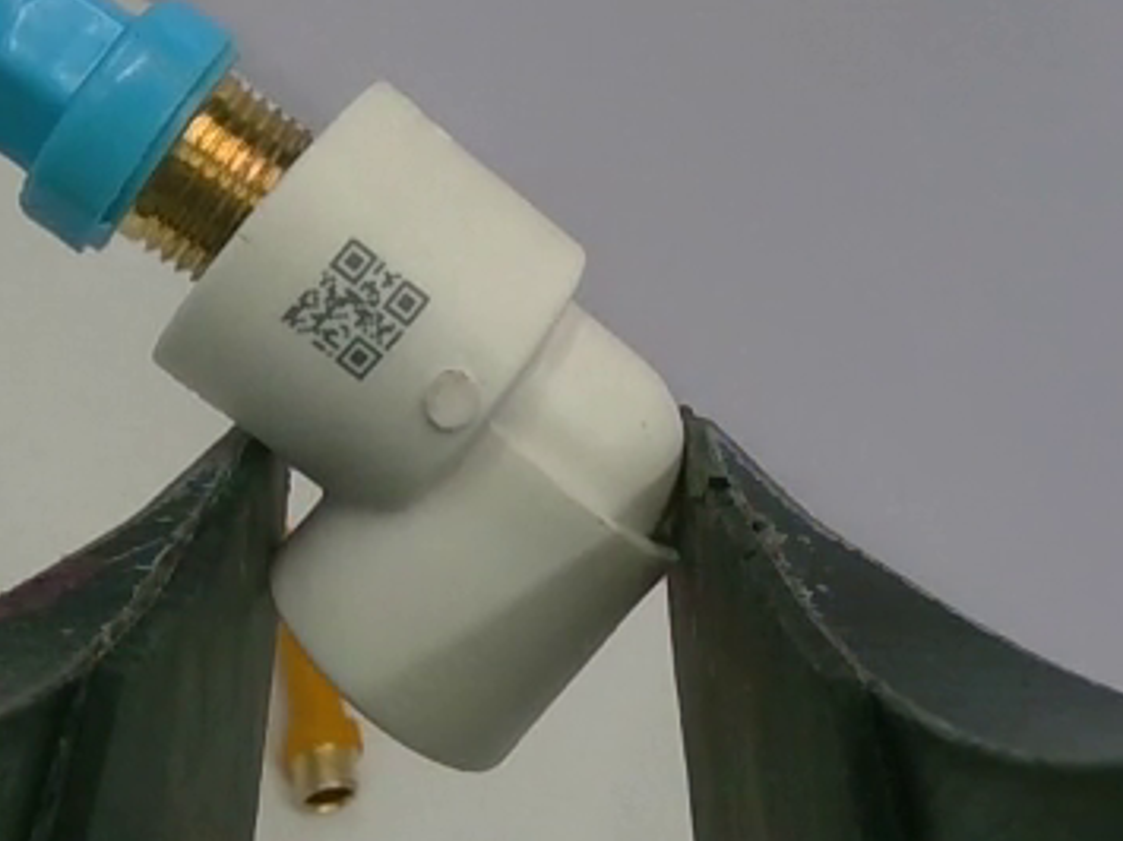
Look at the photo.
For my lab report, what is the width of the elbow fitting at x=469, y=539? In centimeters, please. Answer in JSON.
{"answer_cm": 5}
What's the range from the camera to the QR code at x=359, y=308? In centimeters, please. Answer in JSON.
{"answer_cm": 12}
